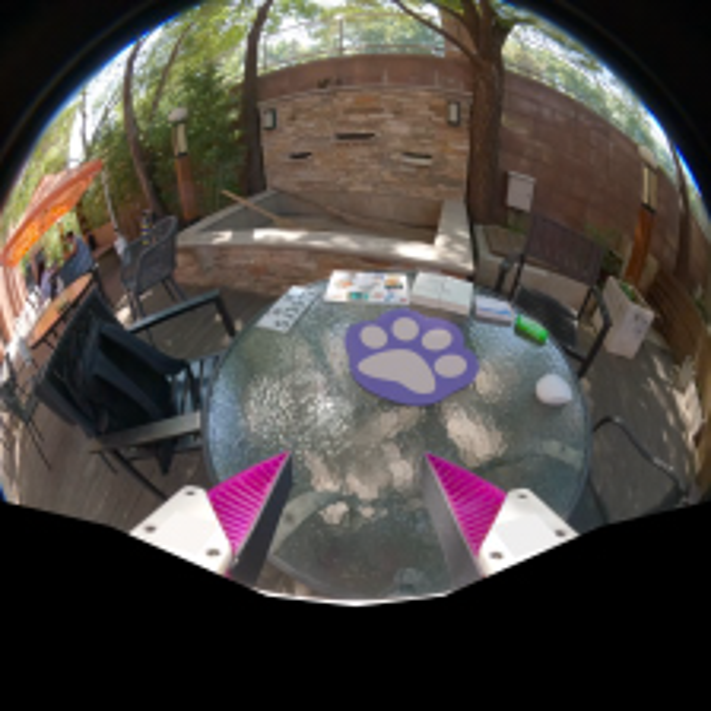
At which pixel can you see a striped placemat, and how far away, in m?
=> I'd need a view that shows the striped placemat, and this one doesn't.
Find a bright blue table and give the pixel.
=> This image doesn't seem to have a bright blue table in it.
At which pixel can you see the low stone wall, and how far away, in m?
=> (303,239), 1.692 m
